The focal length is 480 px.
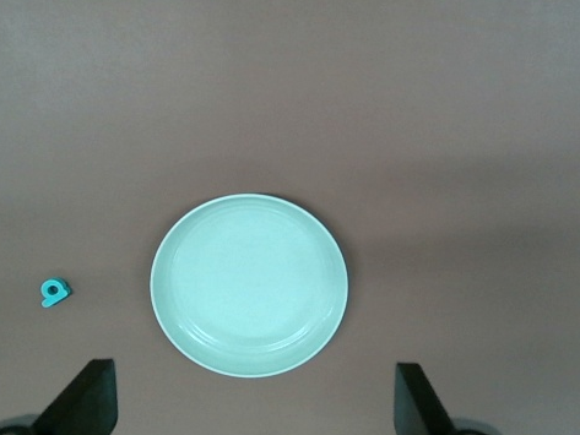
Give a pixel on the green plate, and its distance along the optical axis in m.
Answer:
[249,283], 0.501 m

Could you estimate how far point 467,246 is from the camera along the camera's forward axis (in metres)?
0.495

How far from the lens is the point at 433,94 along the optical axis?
0.455 m

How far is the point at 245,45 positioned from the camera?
1.452 feet

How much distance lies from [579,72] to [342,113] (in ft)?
0.763

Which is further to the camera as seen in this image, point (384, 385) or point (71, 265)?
point (384, 385)

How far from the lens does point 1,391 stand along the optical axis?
1.766ft

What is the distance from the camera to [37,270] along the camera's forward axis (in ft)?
1.642

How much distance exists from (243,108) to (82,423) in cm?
36.8

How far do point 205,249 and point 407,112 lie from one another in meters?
0.245

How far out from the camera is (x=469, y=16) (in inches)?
17.18

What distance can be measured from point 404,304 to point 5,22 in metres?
0.484

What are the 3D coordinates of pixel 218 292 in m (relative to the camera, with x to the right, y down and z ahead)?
(-0.075, 0.078, 0.503)

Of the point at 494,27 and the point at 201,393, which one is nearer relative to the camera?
the point at 494,27

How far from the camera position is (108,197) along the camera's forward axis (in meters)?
0.481

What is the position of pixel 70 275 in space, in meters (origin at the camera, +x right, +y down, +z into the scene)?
(-0.232, 0.061, 0.502)

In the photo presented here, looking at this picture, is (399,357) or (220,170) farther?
(399,357)

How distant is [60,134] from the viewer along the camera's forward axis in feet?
1.520
